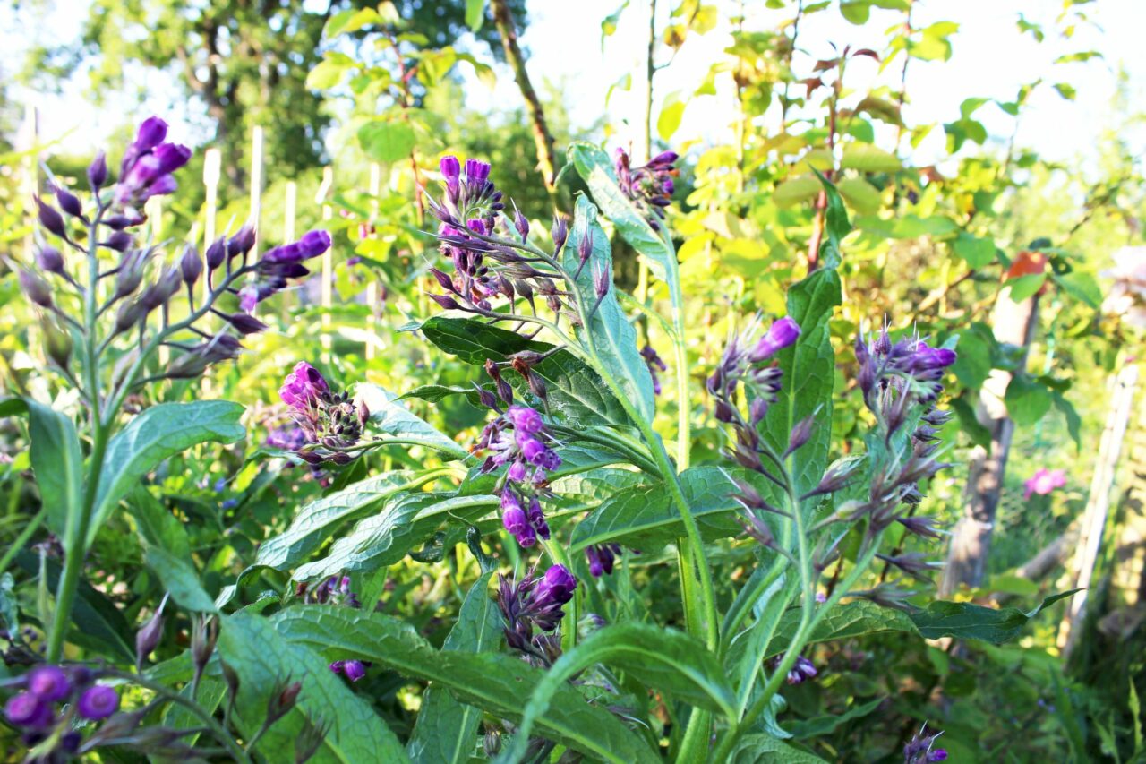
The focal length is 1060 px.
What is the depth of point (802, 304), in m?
0.478
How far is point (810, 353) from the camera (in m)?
0.476
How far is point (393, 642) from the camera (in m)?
0.412
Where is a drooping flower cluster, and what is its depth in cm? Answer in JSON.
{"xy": [522, 469], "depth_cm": 46.0}
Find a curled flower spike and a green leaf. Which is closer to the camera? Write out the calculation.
Curled flower spike: at (647, 184), depth ≈ 62.3 cm
Green leaf: at (465, 678), depth ≈ 40.8 cm
Comparison: 40.8 < 62.3
Answer: green leaf
